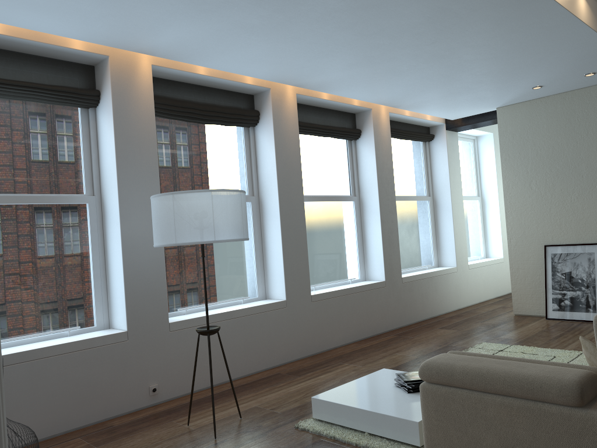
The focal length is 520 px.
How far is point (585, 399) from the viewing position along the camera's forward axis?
207 cm

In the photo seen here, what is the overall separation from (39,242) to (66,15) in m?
1.79

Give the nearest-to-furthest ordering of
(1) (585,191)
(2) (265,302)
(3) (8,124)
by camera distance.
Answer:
(3) (8,124), (2) (265,302), (1) (585,191)

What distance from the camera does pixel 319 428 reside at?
11.8 ft

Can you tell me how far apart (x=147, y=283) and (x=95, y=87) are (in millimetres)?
1793

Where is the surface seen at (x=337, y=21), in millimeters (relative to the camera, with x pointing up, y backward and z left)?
(1568, -4002, -305)

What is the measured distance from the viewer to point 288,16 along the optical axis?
3850mm

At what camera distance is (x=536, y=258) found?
7164 mm

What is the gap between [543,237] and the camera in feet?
23.3

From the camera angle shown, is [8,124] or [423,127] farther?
[423,127]

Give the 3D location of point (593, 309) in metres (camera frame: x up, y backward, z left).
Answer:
(-1.08, -6.54, -3.73)

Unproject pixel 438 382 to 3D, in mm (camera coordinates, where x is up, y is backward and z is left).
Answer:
(-768, -2507, -680)

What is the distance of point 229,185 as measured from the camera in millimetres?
5662

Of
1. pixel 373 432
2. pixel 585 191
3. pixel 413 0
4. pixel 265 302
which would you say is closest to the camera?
pixel 373 432

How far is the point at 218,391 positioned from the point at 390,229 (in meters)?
3.44

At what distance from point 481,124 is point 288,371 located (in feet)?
16.9

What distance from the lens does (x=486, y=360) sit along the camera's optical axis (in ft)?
8.15

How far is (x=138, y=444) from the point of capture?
11.8 ft

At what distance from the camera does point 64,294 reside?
4.31m

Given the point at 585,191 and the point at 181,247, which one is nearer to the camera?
the point at 181,247

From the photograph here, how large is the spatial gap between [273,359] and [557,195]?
442 centimetres

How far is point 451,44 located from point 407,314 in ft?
12.7

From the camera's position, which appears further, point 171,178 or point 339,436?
point 171,178
